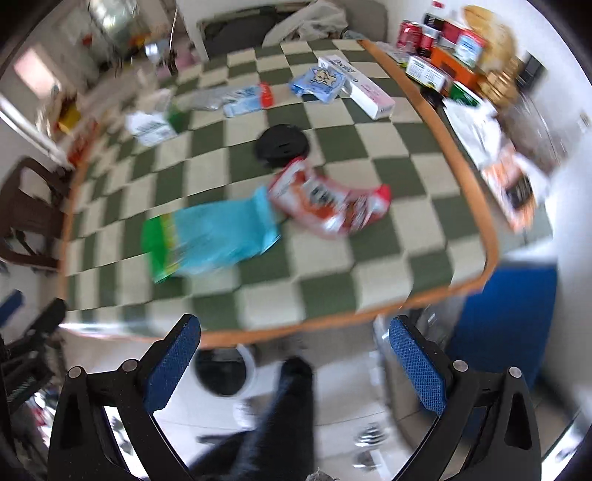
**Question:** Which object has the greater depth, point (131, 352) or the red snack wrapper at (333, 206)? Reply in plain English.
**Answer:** Point (131, 352) is deeper.

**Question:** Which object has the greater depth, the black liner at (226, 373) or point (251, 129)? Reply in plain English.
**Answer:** the black liner at (226, 373)

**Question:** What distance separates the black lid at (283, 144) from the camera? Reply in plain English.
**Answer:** Depth: 29.6 cm.

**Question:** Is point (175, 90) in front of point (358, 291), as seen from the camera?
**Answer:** No

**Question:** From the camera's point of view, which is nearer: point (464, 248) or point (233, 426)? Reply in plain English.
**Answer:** Point (464, 248) is nearer the lens.

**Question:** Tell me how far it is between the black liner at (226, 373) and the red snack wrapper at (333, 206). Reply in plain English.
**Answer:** ~78.5 cm

